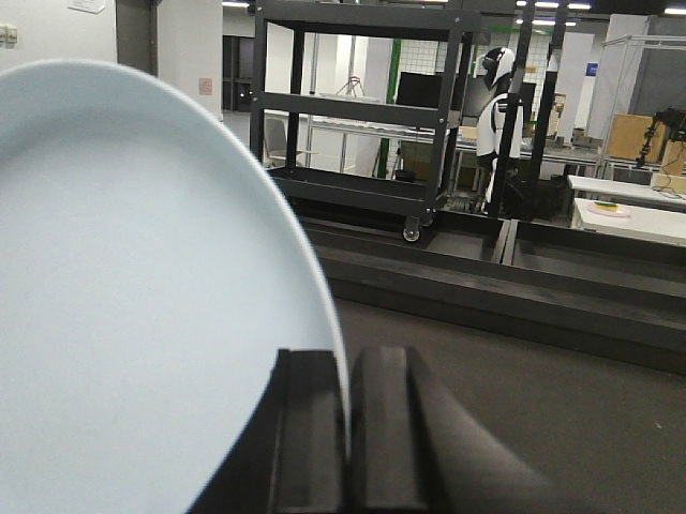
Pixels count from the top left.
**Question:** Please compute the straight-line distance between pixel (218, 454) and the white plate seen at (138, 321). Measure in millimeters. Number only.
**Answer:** 45

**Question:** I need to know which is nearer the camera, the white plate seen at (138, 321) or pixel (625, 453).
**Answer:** white plate seen at (138, 321)

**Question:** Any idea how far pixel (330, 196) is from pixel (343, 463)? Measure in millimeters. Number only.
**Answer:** 1651

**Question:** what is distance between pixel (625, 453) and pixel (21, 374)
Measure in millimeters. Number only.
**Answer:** 713

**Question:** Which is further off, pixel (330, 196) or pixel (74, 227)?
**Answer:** pixel (330, 196)

